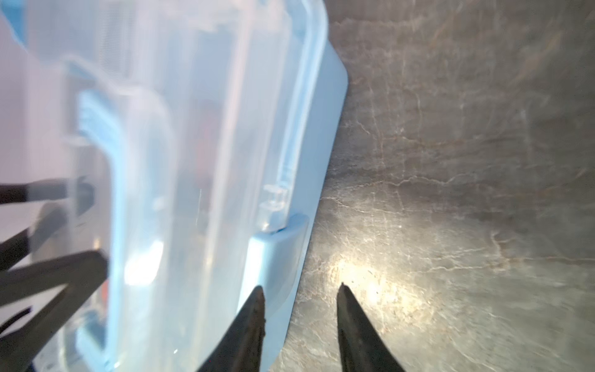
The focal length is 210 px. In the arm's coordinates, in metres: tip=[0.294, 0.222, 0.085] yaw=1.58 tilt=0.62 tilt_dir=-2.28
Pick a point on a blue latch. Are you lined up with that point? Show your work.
Blue latch: pixel (276, 254)
Spot straight below the gripper: (347, 244)
Gap right in the picture ≈ -0.014 m
Gap up in the picture ≈ 0.017 m (measured in the arm's xy plane; from this camera angle, the point appears below the landing spot)
Picture right, in the arm's axes = (cos(yaw), sin(yaw)) = (cos(1.58), sin(1.58)) = (-0.009, 1.000)
Picture up, in the arm's axes = (-sin(yaw), cos(yaw)) = (-1.000, -0.009)
Move = gap right × picture right + gap up × picture up = -0.014 × (-0.009, 1.000) + 0.017 × (-1.000, -0.009) = (-0.017, -0.014) m
Goal = tip + move = (0.294, 0.222) + (-0.017, -0.014) = (0.277, 0.208) m
Distance to move = √((-0.017)² + (-0.014)²) = 0.022 m
Lined up (within 0.02 m)? 0.022 ≥ 0.02, so no
